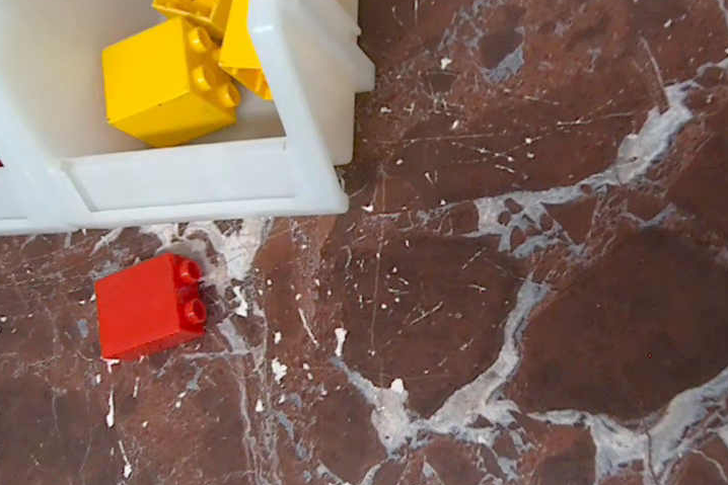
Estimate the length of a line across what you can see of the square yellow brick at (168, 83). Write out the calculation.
Actual size ~ 4.7 cm
Edge pixels: (106, 106), (217, 66)
Size in pixels = sqrt((217 - 106)**2 + (106 - 66)**2) = 118 px
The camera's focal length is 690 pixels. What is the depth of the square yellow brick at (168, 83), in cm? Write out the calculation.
Depth = focal length * actual size / size in pixels = 690 * 4.7 / 118 = 27.5 cm
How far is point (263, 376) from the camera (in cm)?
27.3
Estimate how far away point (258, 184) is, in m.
0.245
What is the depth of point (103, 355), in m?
0.278
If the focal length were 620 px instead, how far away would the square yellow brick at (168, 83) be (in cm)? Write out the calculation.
Depth = focal length * actual size / size in pixels = 620 * 4.7 / 118 = 24.7 cm
